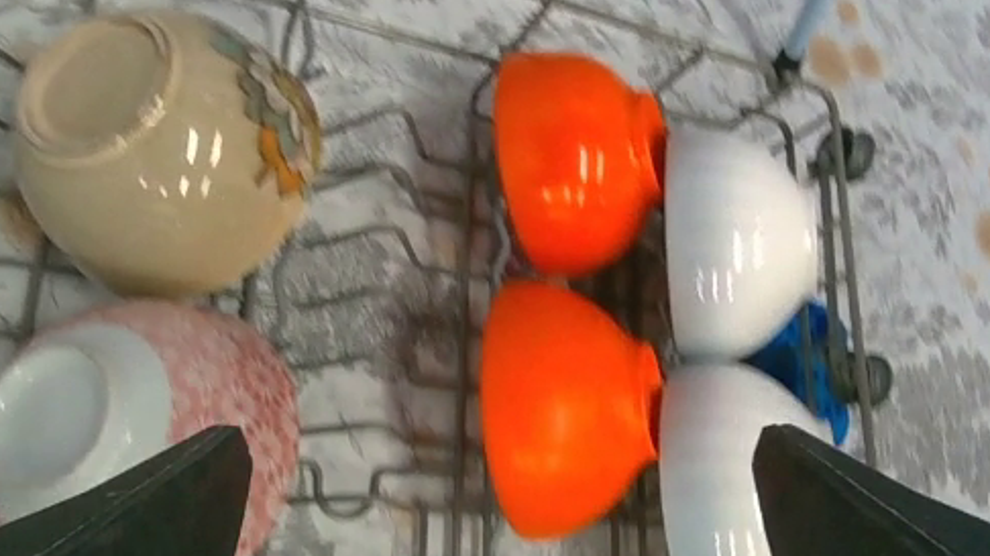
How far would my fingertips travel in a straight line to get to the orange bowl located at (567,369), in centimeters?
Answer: 19
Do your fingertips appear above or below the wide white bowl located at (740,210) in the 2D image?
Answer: below
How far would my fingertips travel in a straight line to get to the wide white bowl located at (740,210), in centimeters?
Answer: 26
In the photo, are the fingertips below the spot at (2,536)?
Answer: no
